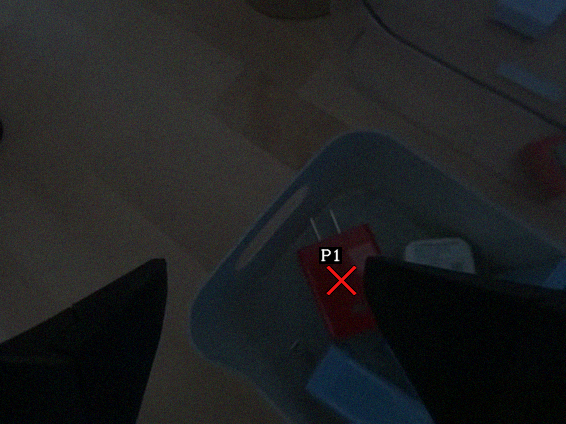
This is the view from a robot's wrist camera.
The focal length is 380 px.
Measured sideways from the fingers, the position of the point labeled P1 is 50 millimeters to the right.
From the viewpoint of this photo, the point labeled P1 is 218 millimeters away.
